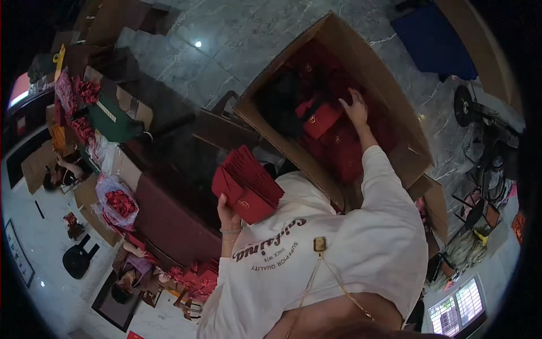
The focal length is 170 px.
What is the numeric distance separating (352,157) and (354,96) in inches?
11.16

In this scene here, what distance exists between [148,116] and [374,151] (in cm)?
106.8

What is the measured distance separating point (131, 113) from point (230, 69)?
0.740 m

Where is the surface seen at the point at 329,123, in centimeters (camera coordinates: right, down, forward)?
(24.3, -19.0, 61.7)

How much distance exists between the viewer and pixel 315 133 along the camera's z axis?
24.94 inches

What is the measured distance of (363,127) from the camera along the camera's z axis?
0.483 m

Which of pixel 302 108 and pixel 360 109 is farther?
pixel 302 108

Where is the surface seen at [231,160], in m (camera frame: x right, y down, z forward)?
(-0.070, -0.024, 0.352)

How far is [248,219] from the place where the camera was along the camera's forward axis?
0.424 m

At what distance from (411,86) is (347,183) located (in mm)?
1161

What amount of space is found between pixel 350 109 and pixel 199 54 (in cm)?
116.4

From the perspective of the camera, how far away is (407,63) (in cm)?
80.5

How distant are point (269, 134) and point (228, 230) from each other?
0.365 metres

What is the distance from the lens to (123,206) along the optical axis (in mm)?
683

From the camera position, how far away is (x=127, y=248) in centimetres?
101.7

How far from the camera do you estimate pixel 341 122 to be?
646 millimetres

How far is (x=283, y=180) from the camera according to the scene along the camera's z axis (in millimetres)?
515

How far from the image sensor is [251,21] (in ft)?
2.843

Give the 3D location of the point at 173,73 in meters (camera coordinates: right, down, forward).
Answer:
(-0.744, -0.800, 1.081)
